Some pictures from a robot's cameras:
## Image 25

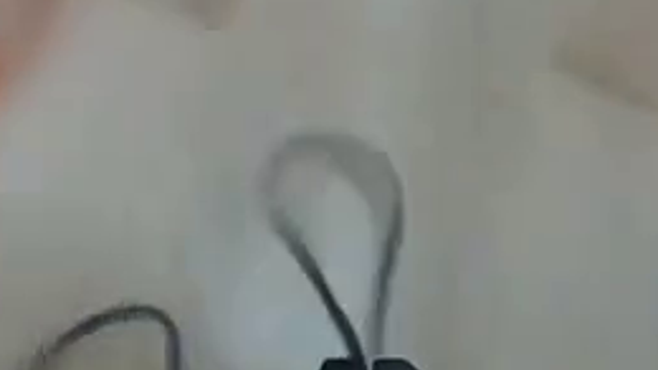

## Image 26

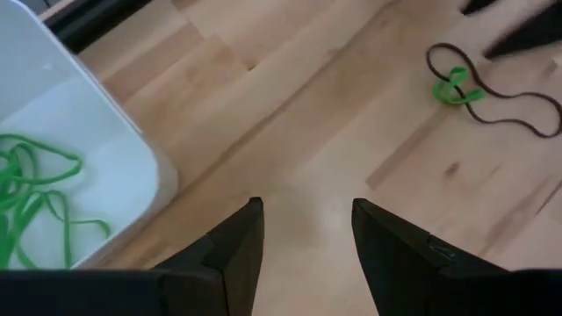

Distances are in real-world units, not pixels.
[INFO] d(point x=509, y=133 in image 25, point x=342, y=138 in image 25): 4.4 centimetres
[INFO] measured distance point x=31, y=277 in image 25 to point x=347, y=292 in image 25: 7.3 centimetres
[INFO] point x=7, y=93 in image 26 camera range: 19.5 centimetres
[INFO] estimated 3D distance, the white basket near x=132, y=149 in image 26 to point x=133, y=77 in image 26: 5.8 centimetres
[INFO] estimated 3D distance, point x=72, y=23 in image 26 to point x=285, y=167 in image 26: 19.2 centimetres
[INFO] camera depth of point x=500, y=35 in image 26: 26.7 centimetres
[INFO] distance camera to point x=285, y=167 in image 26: 23.2 centimetres
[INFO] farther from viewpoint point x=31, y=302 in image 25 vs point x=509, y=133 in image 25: point x=509, y=133 in image 25
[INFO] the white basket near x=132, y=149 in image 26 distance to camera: 21.6 centimetres
